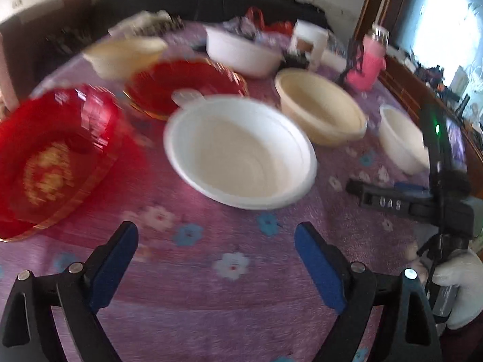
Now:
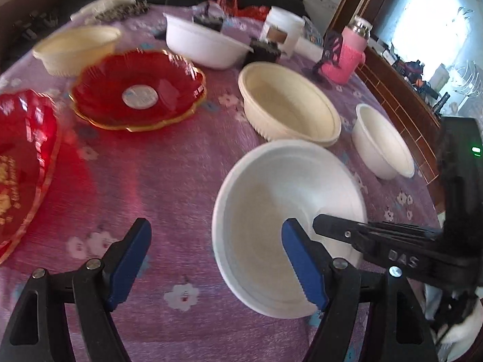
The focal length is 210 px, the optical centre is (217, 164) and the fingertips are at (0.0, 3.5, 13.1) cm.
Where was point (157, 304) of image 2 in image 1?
[206, 272]
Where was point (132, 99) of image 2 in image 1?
[180, 99]
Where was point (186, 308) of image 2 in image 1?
[234, 276]
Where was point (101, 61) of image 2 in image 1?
[150, 68]
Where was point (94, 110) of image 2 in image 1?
[148, 106]
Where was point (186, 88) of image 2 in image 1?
[230, 92]
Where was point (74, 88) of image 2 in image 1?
[128, 87]
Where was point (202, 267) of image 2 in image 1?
[252, 237]
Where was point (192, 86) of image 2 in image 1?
[235, 90]
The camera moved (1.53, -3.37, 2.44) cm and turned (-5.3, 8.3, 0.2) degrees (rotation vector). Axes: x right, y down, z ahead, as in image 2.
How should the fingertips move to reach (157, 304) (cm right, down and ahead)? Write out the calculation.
Same point in image 1: (206, 272)
Lens distortion: too large to triangulate
Estimated depth ≈ 12.3 cm
Right of the camera ≈ -4.3 cm
Down from the camera ≈ 10.2 cm
Offset = (right, down, depth) - fingertips = (-4.3, 10.2, 12.3) - (0.0, 3.5, 13.1) = (-4.3, 6.7, -0.8) cm
Between the fingers? no
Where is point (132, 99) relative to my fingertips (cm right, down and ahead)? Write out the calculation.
Same point in image 1: (180, 99)
Lens distortion: too large to triangulate
Estimated depth ≈ 23.5 cm
Right of the camera ≈ -10.5 cm
Down from the camera ≈ -8.0 cm
Offset = (right, down, depth) - fingertips = (-10.5, -8.0, 23.5) - (0.0, 3.5, 13.1) = (-10.5, -11.5, 10.4) cm
Between the fingers? no
